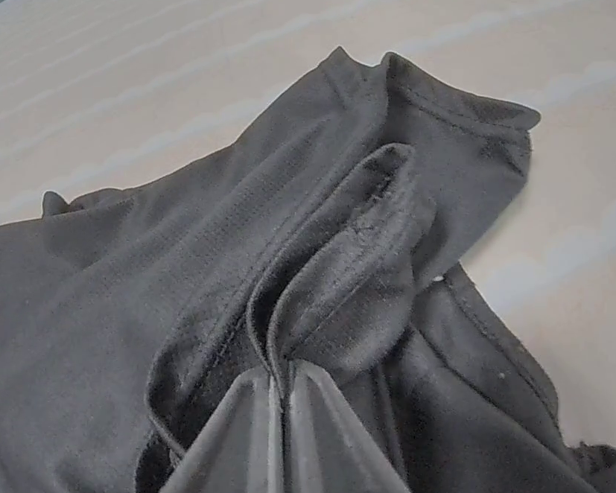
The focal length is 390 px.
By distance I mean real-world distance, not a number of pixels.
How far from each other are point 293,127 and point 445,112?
6.4 centimetres

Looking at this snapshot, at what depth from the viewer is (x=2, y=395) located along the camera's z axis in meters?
0.126

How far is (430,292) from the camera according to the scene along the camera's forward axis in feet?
0.414

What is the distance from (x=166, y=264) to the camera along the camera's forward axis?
0.134m

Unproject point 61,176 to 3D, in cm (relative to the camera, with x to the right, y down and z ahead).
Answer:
(-16.8, -4.2, 23.0)

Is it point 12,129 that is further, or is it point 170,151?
point 12,129

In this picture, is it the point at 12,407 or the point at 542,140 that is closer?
the point at 12,407

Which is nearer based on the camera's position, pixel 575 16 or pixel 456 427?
pixel 456 427

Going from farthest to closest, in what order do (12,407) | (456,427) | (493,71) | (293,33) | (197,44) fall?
(197,44), (293,33), (493,71), (12,407), (456,427)

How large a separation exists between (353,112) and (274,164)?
3.9cm

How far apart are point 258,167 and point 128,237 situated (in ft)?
0.209

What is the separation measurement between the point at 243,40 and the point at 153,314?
226 mm

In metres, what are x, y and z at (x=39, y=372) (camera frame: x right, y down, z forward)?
(-0.101, 0.053, 0.128)

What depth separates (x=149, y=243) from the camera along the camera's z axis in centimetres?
14.5

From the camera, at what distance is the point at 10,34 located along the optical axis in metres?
0.532

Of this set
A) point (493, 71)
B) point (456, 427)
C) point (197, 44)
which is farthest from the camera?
point (197, 44)

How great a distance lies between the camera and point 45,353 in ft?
0.430

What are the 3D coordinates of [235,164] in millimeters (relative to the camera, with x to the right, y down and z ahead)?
(-32, -36, 167)

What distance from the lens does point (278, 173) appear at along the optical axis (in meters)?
0.143

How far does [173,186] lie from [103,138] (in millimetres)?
117

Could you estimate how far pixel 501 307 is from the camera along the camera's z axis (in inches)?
5.14

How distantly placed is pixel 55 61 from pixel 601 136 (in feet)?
1.663

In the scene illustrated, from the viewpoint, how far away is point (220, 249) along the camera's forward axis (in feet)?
0.431
